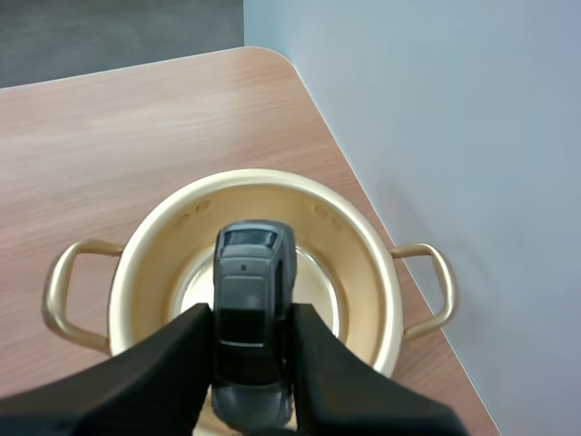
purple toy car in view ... False.
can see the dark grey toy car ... True.
